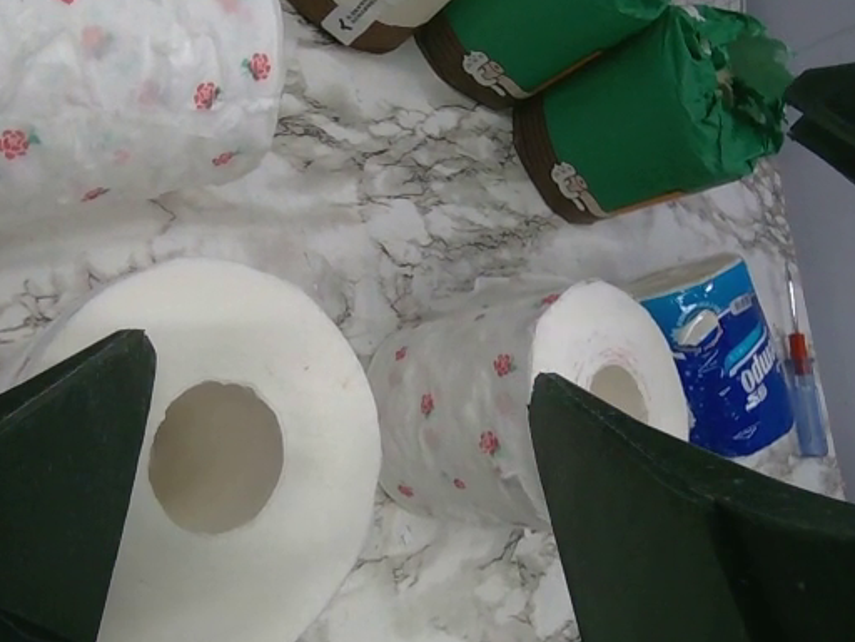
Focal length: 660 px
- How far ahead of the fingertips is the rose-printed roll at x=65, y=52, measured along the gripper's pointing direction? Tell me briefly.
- 9.1 centimeters from the fingertips.
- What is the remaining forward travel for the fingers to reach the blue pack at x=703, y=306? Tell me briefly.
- About 16.2 centimeters.
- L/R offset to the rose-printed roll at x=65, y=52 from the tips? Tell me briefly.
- 7.7 centimeters to the left, more or less.
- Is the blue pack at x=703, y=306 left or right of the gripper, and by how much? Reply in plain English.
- Roughly 20.6 centimeters to the right for the blue pack at x=703, y=306.
